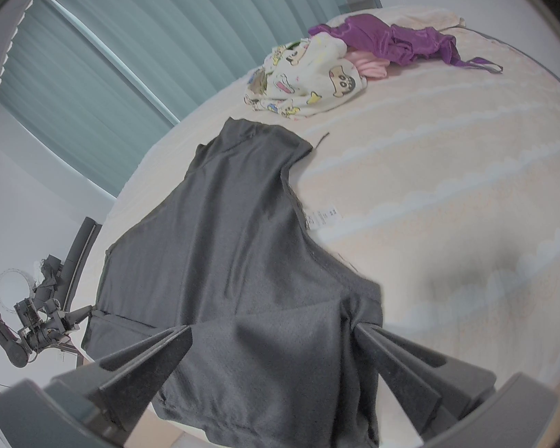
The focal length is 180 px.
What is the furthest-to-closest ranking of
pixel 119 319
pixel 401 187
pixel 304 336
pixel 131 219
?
pixel 131 219
pixel 119 319
pixel 401 187
pixel 304 336

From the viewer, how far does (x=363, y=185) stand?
0.482ft

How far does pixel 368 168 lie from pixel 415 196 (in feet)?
0.168

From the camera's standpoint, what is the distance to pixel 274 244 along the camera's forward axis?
144 millimetres

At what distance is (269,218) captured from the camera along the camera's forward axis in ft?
0.543

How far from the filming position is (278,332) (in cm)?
9.5

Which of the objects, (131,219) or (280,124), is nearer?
(280,124)

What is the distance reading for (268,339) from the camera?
0.312 ft

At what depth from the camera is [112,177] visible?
167.7 cm

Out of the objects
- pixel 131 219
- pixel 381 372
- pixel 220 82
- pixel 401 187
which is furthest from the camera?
pixel 220 82

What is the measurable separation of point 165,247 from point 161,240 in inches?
1.14

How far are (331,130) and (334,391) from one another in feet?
0.806

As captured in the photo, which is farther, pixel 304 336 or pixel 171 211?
pixel 171 211

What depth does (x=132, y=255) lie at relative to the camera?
0.949 ft

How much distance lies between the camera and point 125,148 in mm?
1450

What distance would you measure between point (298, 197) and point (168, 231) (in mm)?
213

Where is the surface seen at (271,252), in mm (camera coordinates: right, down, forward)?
(-7, 23, 141)

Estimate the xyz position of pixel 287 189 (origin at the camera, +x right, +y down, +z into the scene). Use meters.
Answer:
(0.007, -0.033, 0.170)

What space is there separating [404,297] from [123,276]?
1.404 feet

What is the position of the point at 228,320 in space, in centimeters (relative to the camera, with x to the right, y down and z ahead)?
(-3.7, 7.0, 11.6)

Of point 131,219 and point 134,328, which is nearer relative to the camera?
point 134,328

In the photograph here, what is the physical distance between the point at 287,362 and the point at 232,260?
102mm

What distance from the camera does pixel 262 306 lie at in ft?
0.391
